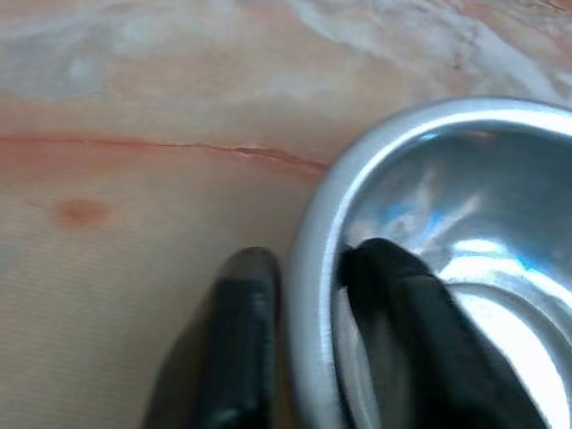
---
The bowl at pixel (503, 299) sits 13.4 cm from the camera.
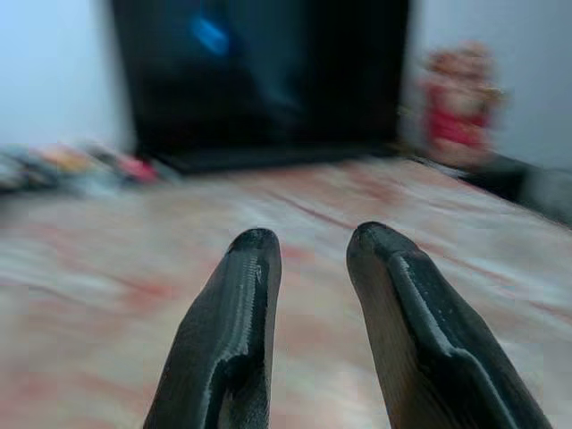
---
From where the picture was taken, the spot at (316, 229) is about 49.2 cm away.
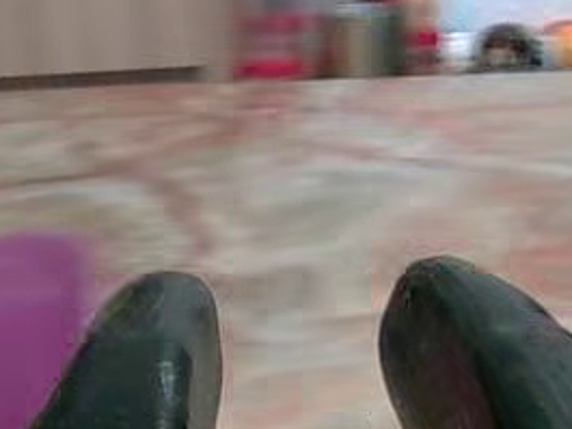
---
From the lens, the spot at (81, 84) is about 108.7 cm away.
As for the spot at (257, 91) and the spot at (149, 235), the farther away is the spot at (257, 91).
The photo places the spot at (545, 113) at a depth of 85.2 cm.
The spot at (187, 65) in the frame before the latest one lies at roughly 95.4 cm from the camera.
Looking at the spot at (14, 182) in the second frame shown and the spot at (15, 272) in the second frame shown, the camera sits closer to the spot at (15, 272) in the second frame shown.
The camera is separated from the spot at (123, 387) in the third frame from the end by 9.3 cm.
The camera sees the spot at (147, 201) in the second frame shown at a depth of 76.6 cm.
